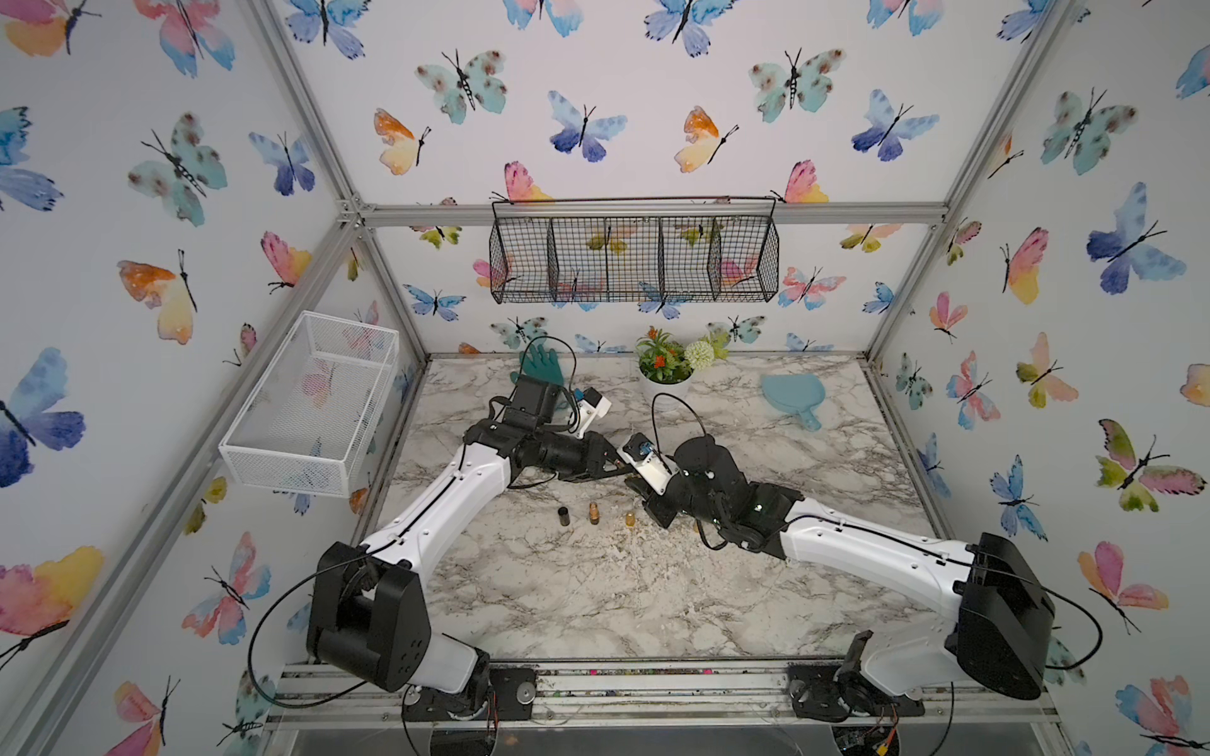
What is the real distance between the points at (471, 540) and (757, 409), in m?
0.69
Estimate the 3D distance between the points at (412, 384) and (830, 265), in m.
1.07
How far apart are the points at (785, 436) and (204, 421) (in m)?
1.02
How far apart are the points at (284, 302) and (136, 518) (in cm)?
37.6
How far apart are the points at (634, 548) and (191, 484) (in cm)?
66.2
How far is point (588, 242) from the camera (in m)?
0.98
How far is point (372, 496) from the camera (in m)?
1.03
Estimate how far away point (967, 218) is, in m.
0.93
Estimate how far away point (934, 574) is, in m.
0.45
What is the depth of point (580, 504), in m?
0.97
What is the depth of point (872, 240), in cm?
102.8
